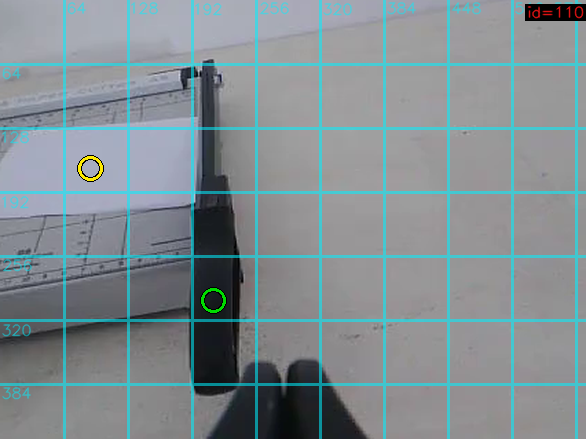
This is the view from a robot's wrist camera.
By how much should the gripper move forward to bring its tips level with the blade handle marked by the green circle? 161 mm
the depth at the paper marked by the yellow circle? 437 mm
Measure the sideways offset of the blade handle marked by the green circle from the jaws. left: 29 mm
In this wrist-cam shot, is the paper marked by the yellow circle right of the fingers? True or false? false
